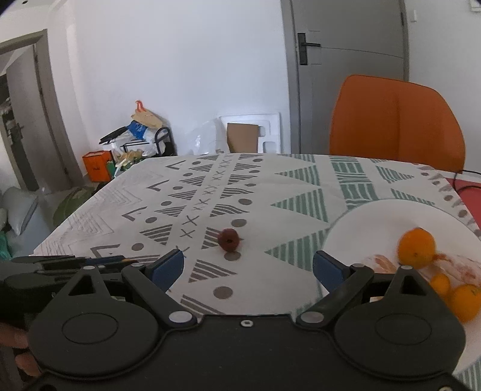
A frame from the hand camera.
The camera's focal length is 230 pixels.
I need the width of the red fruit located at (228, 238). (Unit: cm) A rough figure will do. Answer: 2 cm
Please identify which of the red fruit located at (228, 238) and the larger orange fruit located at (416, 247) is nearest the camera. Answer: The larger orange fruit
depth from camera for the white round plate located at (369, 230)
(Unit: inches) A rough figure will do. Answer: 8 in
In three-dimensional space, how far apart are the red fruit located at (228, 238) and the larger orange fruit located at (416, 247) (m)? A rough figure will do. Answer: 0.20 m
